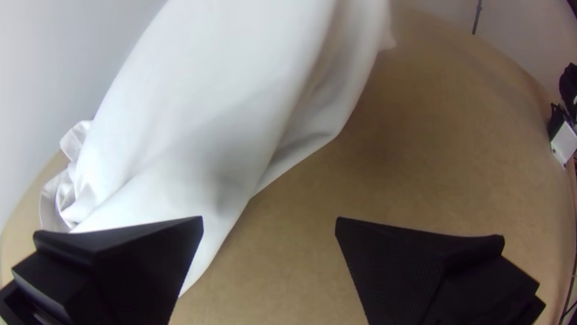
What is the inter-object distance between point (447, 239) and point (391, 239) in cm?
2.0

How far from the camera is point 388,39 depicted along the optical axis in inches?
12.89

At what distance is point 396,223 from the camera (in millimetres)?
156

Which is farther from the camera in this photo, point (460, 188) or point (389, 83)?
point (389, 83)

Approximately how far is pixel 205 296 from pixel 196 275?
0.058 ft

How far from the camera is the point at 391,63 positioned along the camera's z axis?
0.281 meters

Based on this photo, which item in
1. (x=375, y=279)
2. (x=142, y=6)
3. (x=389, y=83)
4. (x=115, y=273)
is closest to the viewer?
(x=115, y=273)

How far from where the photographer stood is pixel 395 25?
370 mm

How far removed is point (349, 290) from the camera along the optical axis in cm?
13.3

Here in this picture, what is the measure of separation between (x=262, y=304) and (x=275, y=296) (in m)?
0.011

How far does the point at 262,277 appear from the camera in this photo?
0.144 metres

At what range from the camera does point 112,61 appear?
35.3 centimetres

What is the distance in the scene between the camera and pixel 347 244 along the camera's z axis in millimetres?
100

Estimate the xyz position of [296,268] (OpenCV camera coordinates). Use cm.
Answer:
(0.7, 7.3, 14.6)

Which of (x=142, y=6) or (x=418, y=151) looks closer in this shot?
(x=418, y=151)

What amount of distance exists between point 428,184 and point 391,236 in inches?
5.35

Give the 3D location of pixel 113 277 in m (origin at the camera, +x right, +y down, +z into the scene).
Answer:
(-0.043, 0.029, 0.039)

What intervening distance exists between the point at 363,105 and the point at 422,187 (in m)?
0.107

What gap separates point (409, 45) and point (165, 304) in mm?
444

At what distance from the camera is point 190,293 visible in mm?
137

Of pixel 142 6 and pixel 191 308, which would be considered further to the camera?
pixel 142 6

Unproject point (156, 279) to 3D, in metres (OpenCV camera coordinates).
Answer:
(-0.044, 0.040, 0.059)

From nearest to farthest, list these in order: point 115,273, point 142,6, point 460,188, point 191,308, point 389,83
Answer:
1. point 115,273
2. point 191,308
3. point 460,188
4. point 389,83
5. point 142,6
